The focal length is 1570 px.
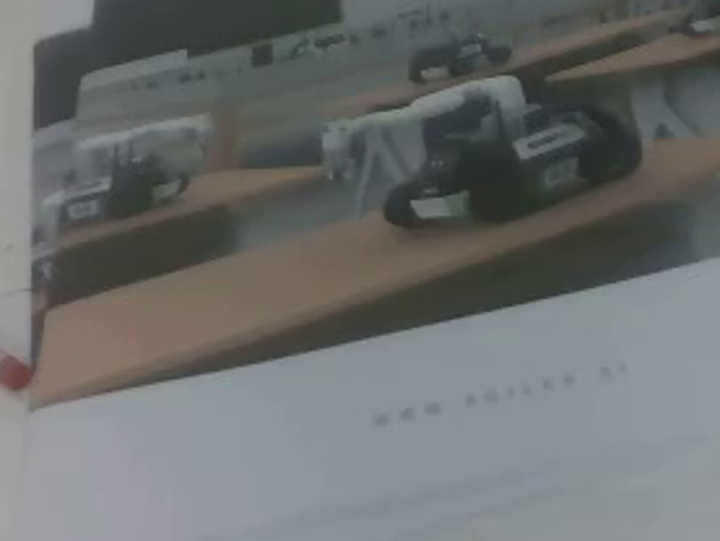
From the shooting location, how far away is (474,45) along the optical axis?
432mm

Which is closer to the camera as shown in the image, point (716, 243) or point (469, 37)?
point (716, 243)

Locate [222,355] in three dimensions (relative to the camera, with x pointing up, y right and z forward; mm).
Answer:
(-20, -32, 366)

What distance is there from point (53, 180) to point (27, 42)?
0.285 feet

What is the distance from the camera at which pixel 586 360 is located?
330 millimetres

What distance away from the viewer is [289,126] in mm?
428

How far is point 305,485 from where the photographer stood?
32.7 cm

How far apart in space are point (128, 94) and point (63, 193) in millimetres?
45

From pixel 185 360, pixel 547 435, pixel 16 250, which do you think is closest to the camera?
pixel 547 435

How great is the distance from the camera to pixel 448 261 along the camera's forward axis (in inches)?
14.46

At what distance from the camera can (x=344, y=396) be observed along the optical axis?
343 millimetres

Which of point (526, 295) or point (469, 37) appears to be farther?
point (469, 37)

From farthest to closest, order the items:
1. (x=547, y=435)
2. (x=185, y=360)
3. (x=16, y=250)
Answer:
(x=16, y=250) > (x=185, y=360) > (x=547, y=435)

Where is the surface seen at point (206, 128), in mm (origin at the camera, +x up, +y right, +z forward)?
(39, -43, 438)

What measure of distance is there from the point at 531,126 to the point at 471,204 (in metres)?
0.031

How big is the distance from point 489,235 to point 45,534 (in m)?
0.122

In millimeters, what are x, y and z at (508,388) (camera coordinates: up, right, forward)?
(-25, 31, 330)

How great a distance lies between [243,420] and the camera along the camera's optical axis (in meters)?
0.347

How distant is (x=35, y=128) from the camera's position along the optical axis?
468mm

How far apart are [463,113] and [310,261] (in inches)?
2.44

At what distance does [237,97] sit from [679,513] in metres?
0.203

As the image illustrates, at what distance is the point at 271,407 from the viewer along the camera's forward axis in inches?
13.67

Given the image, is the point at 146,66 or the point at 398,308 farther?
the point at 146,66
